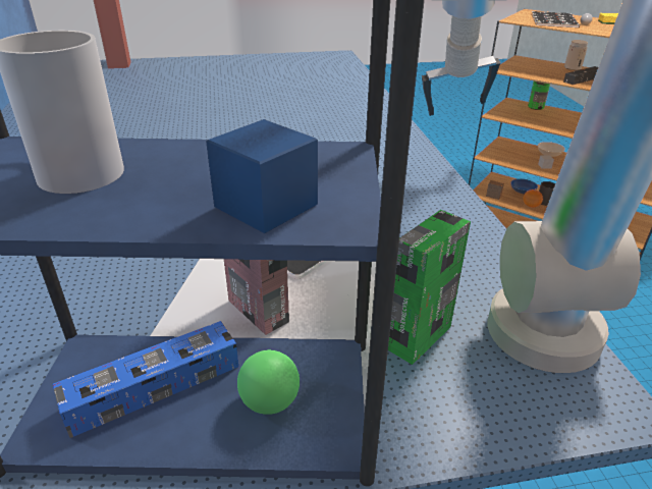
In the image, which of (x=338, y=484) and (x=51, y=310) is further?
(x=51, y=310)

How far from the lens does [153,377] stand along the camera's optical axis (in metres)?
0.572

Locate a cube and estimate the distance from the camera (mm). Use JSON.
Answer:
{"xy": [263, 173], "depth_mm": 360}

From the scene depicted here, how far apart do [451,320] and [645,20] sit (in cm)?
40.6

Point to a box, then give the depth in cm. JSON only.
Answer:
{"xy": [427, 283], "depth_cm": 59.7}

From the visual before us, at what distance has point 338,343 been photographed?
67.0cm

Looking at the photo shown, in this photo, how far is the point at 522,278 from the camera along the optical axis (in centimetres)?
62.8

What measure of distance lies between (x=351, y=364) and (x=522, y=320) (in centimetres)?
22.6

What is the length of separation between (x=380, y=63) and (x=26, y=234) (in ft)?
1.046

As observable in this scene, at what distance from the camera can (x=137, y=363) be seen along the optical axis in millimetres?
586

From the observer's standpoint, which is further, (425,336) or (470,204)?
(470,204)

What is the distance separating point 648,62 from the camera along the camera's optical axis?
0.445m

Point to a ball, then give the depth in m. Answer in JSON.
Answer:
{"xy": [268, 382], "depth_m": 0.542}

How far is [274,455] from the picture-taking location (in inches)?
21.18

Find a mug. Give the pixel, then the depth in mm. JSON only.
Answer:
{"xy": [61, 109], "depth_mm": 397}

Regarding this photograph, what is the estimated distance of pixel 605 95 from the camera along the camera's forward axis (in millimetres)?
484

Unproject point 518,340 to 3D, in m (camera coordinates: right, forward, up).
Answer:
(0.235, 0.653, -0.118)

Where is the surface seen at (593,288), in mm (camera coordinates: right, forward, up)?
(300, 599, -50)

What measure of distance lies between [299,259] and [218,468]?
0.882ft

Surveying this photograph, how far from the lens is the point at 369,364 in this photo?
1.432ft

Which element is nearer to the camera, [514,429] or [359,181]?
[359,181]
